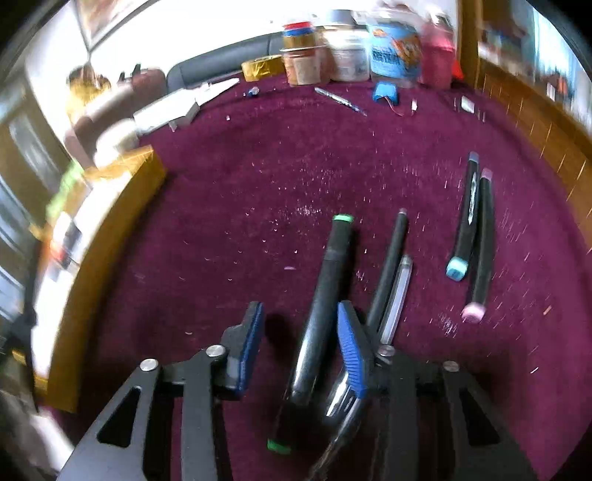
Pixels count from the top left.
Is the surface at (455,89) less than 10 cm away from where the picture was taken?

no

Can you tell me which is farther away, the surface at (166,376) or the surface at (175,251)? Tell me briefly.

I think the surface at (175,251).

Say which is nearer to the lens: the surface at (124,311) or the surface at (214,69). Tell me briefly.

The surface at (124,311), I think.

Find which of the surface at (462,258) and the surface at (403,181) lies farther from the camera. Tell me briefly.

The surface at (403,181), I'd say.

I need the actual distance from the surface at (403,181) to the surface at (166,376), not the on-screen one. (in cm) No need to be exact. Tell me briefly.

Roughly 21 cm in a straight line.

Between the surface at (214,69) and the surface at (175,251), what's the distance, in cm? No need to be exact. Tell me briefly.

Straight line: 153 cm.

